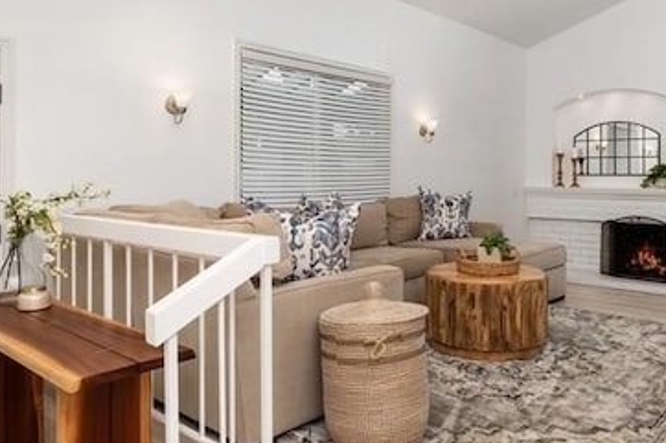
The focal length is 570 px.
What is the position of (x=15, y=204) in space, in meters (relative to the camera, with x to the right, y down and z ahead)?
(-1.27, -0.08, 2.51)

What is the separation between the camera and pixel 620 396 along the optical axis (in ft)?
9.88

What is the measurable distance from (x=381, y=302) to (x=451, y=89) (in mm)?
4083

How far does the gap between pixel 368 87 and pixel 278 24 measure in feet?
3.86

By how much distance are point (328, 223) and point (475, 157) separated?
379 centimetres

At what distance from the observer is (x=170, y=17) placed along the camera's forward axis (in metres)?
3.87

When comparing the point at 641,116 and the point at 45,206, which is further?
the point at 641,116

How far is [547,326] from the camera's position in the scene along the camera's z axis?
402cm

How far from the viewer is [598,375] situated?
10.9 ft

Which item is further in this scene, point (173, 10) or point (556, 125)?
point (556, 125)

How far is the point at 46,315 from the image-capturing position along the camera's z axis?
246 cm

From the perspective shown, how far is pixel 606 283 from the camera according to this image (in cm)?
607

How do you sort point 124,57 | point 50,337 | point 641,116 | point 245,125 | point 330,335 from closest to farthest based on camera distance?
point 50,337, point 330,335, point 124,57, point 245,125, point 641,116

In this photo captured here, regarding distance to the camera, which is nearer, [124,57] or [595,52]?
[124,57]

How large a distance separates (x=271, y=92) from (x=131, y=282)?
2247mm

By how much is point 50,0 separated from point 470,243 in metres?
3.61

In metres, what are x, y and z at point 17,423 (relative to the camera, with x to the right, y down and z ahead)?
(-1.29, 0.83, 2.67)

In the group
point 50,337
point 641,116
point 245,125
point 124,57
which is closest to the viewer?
point 50,337

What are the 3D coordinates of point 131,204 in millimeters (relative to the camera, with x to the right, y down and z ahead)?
(-1186, -113, 3632)

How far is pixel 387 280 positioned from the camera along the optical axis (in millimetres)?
3157

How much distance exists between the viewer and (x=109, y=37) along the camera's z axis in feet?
11.8

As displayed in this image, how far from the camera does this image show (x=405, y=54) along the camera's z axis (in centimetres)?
559

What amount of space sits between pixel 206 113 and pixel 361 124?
1656 mm
